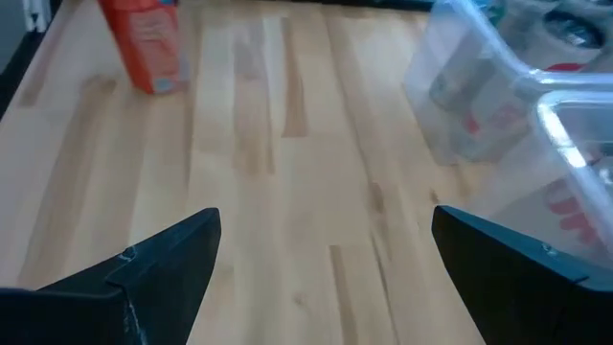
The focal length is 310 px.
### To place a caption next to the red can at (x=141, y=19) inside the gap between the red can at (x=141, y=19) and the gripper, should it sit to the right or left of the red can at (x=141, y=19)?
Right

### Suppose the red can at (x=141, y=19) and the silver can at (x=567, y=38) switched positions. On which side of the silver can at (x=567, y=38) would the red can at (x=141, y=19) then be, right or left?
Right

### From the camera's point of view, which way should the gripper move to get away from the silver can at (x=567, y=38), right or left?
Left

